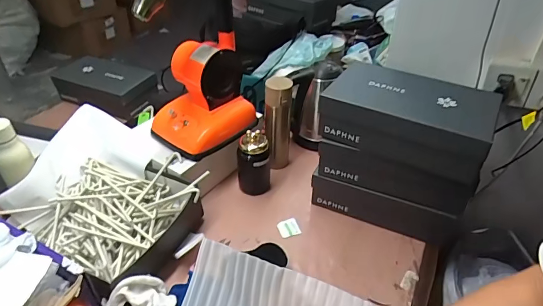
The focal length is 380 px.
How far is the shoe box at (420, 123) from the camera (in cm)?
74.1
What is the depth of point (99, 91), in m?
1.141
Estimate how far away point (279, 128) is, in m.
0.907
